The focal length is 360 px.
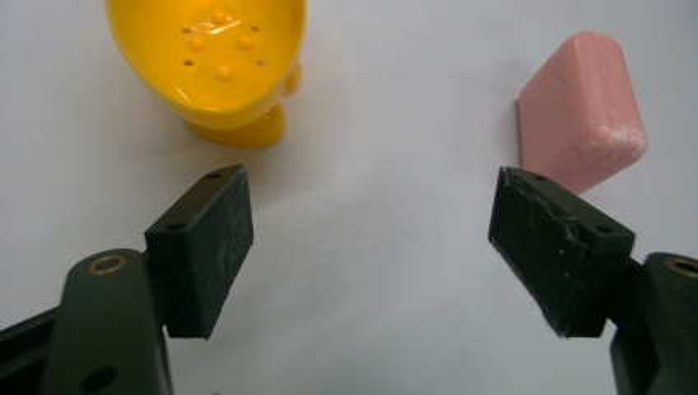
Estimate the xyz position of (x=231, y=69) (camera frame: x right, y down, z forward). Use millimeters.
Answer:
(-52, -57, 161)

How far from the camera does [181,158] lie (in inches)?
6.49

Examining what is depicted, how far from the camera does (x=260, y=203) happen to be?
0.163 meters

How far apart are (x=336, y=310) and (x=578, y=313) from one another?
9.3cm

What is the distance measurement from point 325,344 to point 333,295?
20 mm

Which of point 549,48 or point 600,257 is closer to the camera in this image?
point 600,257

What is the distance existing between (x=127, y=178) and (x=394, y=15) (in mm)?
193

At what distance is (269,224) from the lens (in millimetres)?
159

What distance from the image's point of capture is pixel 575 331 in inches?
3.03

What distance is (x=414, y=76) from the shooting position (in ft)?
0.718

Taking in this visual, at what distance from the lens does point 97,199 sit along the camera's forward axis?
149 mm

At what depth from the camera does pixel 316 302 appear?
0.148 metres

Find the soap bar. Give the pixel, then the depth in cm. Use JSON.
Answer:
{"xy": [581, 111], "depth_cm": 16.3}

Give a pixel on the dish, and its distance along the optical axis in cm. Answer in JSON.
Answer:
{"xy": [216, 61], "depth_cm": 16.2}

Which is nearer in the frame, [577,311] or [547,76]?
[577,311]

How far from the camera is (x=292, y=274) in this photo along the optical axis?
0.151m

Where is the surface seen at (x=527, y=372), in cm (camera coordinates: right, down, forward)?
(7.8, 7.6, 15.2)

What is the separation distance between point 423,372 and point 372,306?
3.3 centimetres

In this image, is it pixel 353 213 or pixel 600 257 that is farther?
pixel 353 213
